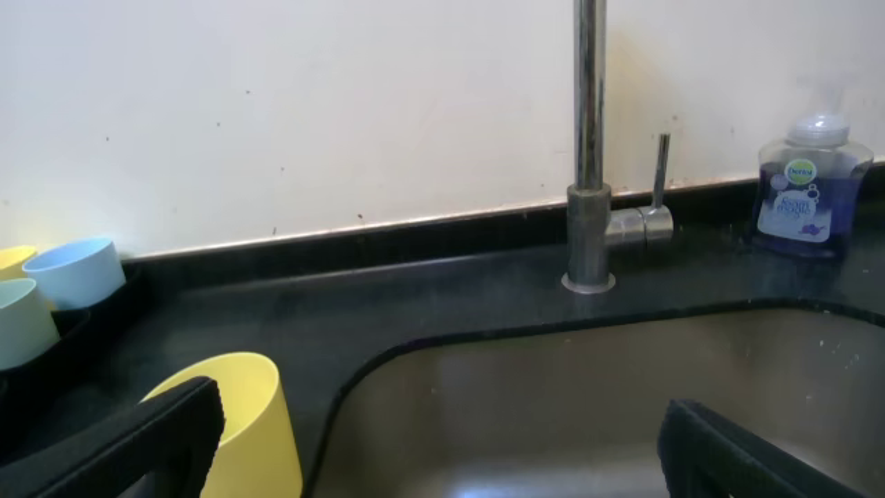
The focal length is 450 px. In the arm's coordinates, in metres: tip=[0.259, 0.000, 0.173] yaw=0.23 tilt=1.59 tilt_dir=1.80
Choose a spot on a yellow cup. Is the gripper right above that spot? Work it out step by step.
Yellow cup: pixel (256, 468)
Where the gripper would land: below the image
Offset right in the image ≈ -0.113 m
Offset up in the image ≈ 0.078 m
Image right, in the arm's axes = (cos(yaw), sin(yaw)) = (cos(0.23), sin(0.23)) = (0.974, 0.228)
Image up, in the arm's axes = (-sin(yaw), cos(yaw)) = (-0.228, 0.974)
Move = offset right × image right + offset up × image up = -0.113 × (0.974, 0.228) + 0.078 × (-0.228, 0.974) = (-0.128, 0.050) m
New position = tip + move = (0.259, 0.000) + (-0.128, 0.050) = (0.131, 0.050) m
Distance to move = √((-0.128)² + 0.050²) = 0.137 m
Lined up (within 0.02 m)? 0.137 ≥ 0.02, so no
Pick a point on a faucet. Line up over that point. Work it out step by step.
Faucet: pixel (603, 228)
Where the gripper would land: below the image
Offset right in the image ≈ 0.119 m
Offset up in the image ≈ 0.293 m
Image right, in the arm's axes = (cos(yaw), sin(yaw)) = (cos(0.23), sin(0.23)) = (0.974, 0.228)
Image up, in the arm's axes = (-sin(yaw), cos(yaw)) = (-0.228, 0.974)
Move = offset right × image right + offset up × image up = 0.119 × (0.974, 0.228) + 0.293 × (-0.228, 0.974) = (0.049, 0.313) m
New position = tip + move = (0.259, 0.000) + (0.049, 0.313) = (0.308, 0.313) m
Distance to move = √(0.049² + 0.313²) = 0.317 m
Lined up already (within 0.02 m)? 0.317 ≥ 0.02, so no
